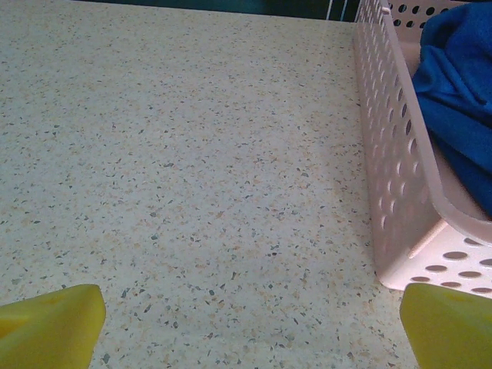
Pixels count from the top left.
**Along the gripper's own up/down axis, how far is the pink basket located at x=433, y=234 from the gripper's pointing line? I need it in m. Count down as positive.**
-0.007

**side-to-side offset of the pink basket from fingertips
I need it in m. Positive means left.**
-0.068

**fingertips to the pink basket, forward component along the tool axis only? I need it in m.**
0.025

